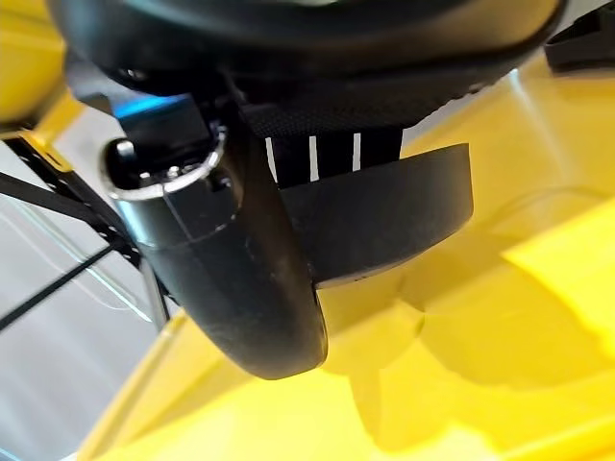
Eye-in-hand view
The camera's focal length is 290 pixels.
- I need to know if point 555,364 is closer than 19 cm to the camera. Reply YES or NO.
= YES
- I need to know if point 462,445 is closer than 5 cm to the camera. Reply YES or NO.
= NO
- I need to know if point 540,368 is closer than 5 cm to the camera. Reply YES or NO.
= NO
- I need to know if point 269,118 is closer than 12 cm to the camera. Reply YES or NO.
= YES
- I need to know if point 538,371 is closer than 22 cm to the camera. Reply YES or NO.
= YES
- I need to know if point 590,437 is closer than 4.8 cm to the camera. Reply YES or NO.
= NO
